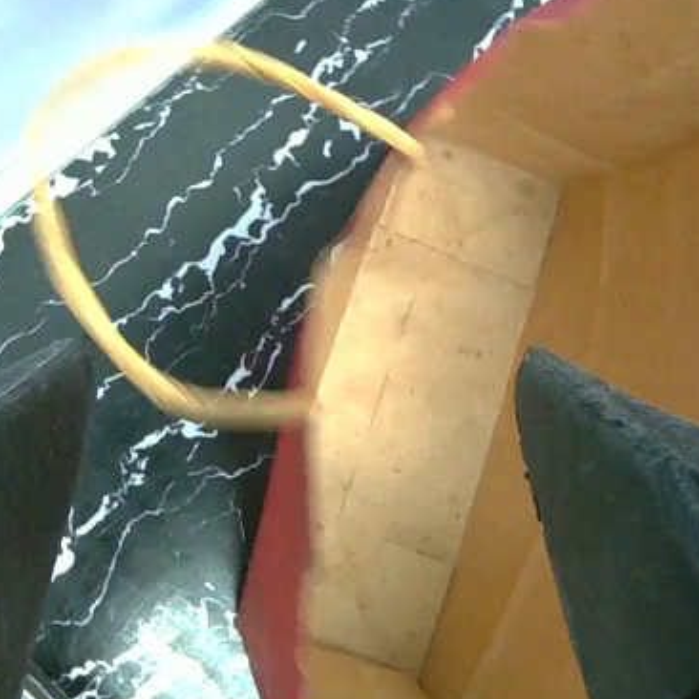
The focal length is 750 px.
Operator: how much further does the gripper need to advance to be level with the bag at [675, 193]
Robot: About 169 mm.
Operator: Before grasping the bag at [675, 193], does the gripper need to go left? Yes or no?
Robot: No.
